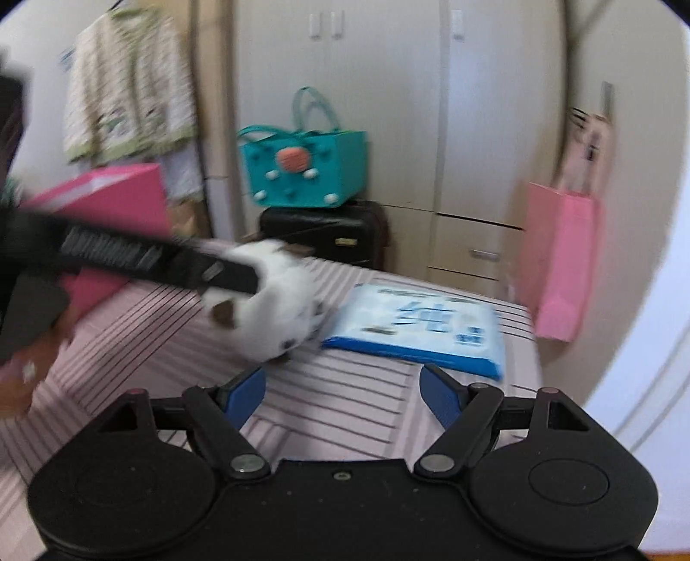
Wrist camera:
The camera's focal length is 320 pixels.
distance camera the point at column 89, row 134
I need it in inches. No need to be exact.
About 29 in.
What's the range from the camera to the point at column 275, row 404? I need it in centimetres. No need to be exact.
Estimated at 19 cm.
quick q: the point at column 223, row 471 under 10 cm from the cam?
yes
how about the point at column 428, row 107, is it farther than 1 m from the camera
no
